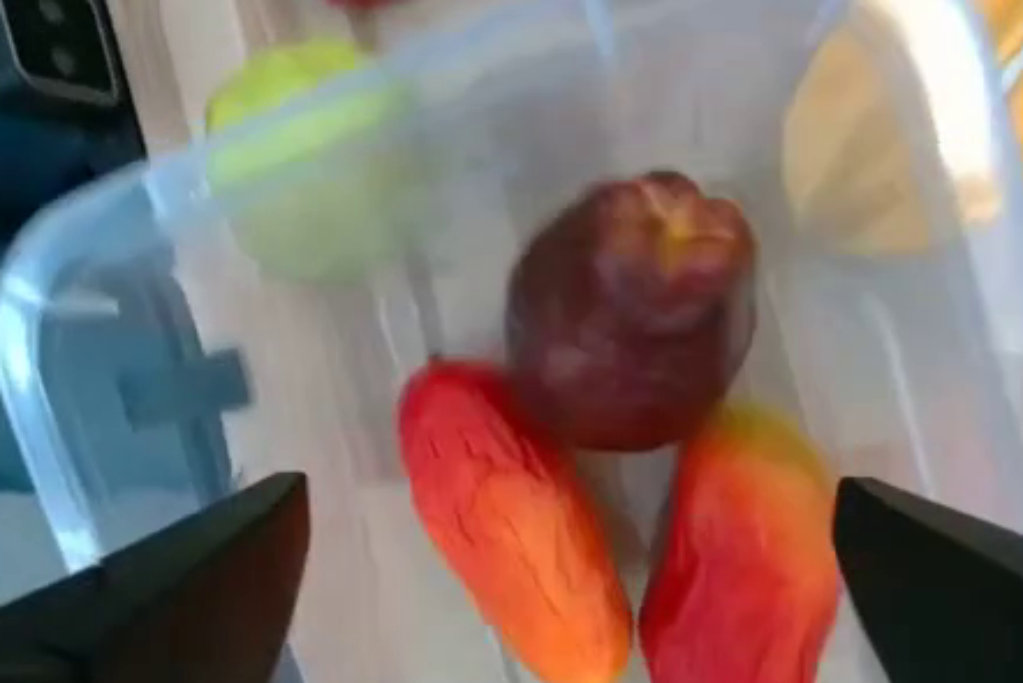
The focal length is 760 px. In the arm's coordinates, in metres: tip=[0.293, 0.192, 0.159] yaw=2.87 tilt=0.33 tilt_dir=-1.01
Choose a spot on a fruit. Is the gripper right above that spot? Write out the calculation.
Fruit: at (505, 505)
Going straight down, the gripper lands at: (632, 395)
Offset right in the image ≈ -0.041 m
Offset up in the image ≈ -0.040 m
Image right, in the arm's axes = (cos(yaw), sin(yaw)) = (cos(2.87), sin(2.87)) = (-0.963, 0.268)
Image up, in the arm's axes = (-sin(yaw), cos(yaw)) = (-0.268, -0.963)
Move = offset right × image right + offset up × image up = -0.041 × (-0.963, 0.268) + (-0.040) × (-0.268, -0.963) = (0.050, 0.028) m
New position = tip + move = (0.293, 0.192) + (0.050, 0.028) = (0.343, 0.220) m
Distance to move = √(0.050² + 0.028²) = 0.057 m
Lined up (within 0.02 m)? 0.057 ≥ 0.02, so no
